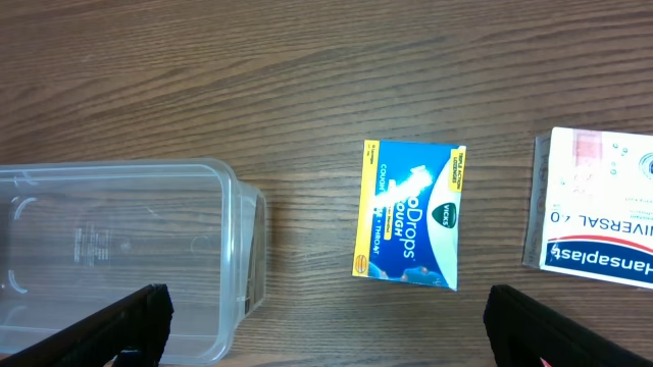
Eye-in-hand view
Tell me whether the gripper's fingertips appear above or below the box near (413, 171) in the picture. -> below
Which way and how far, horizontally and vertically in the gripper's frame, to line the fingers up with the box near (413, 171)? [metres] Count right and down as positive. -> (0.07, 0.03)
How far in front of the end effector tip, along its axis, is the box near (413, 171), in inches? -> 7
